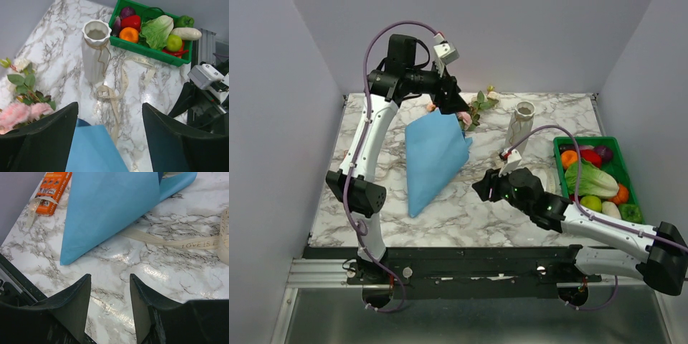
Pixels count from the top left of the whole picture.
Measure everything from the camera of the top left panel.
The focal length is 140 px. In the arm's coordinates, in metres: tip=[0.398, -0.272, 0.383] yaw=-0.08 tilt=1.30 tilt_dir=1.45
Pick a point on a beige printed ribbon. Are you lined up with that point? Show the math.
Beige printed ribbon: pixel (123, 77)
Going straight down, the gripper lands at: (101, 134)
Error right in the image ≈ 0.082 m
Error up in the image ≈ 0.224 m
Image right, in the arm's axes = (cos(yaw), sin(yaw)) = (cos(-0.08), sin(-0.08)) = (0.997, -0.080)
Image up, in the arm's axes = (-sin(yaw), cos(yaw)) = (0.080, 0.997)
Move = error right * image right + error up * image up = 0.082 * (0.997, -0.080) + 0.224 * (0.080, 0.997) = (0.100, 0.217) m
Goal = tip + move = (0.398, -0.272) + (0.100, 0.217) = (0.498, -0.055) m
Length of the move = sqrt(0.100^2 + 0.217^2) = 0.239 m
Lined up (within 0.02 m)? 0.239 >= 0.02, so no
